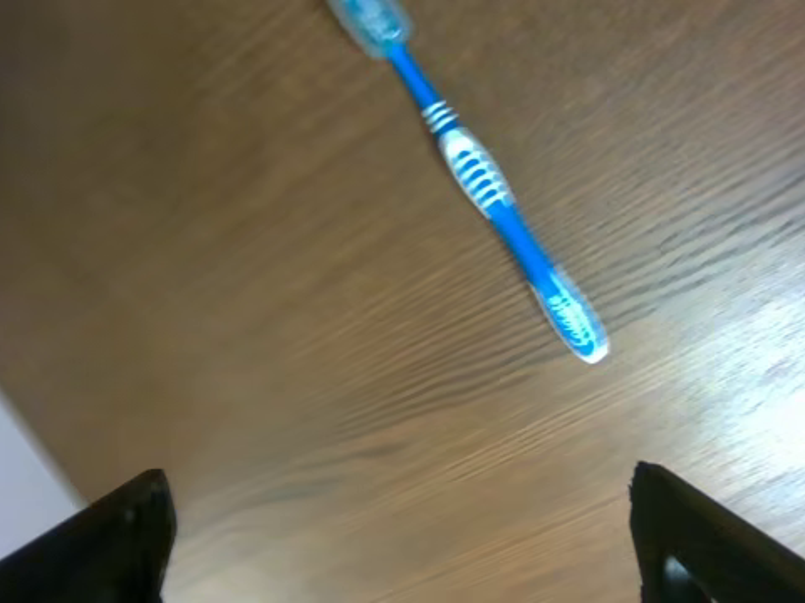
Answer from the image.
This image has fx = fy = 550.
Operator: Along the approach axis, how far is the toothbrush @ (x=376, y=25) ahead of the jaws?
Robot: 16.9 cm.
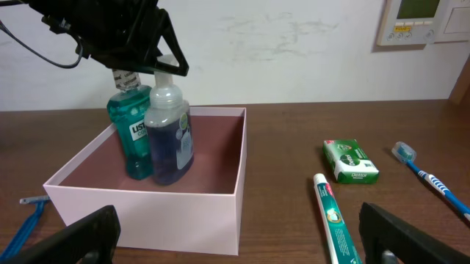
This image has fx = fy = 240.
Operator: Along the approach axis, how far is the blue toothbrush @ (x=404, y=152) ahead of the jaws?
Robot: 27.0 cm.
